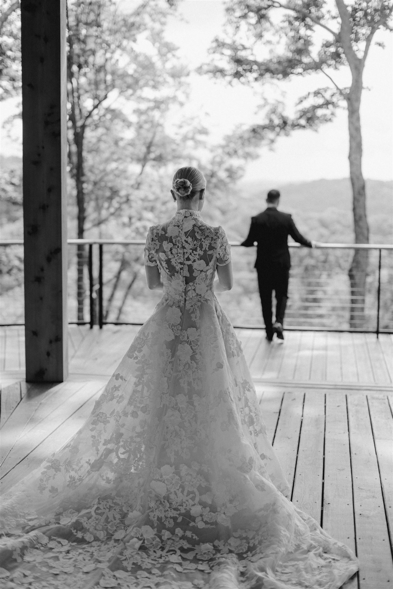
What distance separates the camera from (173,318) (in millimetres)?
2566

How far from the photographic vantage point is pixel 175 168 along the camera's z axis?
11.2 meters

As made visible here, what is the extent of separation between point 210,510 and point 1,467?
1.26m

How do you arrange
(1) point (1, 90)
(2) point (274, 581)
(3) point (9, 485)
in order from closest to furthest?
(2) point (274, 581)
(3) point (9, 485)
(1) point (1, 90)

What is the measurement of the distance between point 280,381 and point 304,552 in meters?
2.41

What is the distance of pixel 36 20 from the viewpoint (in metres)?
4.25

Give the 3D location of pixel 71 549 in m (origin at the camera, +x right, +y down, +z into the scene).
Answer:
(-0.45, 0.92, 2.23)

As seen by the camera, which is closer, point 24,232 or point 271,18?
point 24,232

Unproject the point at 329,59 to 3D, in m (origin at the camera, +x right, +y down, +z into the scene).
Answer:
(2.02, -3.58, 9.47)

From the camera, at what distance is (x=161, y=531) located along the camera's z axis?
230cm

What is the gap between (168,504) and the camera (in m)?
2.36

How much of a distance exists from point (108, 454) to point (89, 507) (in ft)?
0.69

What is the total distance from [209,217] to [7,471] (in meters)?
9.09

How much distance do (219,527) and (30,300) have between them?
265 cm

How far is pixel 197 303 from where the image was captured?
260 centimetres

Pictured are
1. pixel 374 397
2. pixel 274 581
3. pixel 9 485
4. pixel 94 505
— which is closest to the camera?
pixel 274 581

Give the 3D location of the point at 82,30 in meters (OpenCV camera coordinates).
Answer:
(-1.80, -4.16, 9.78)

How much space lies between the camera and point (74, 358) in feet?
17.3

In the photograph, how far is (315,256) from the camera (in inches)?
466

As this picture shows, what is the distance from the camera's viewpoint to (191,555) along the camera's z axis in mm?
2207

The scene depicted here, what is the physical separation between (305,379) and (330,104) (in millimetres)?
6373

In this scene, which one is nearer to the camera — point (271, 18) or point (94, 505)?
point (94, 505)
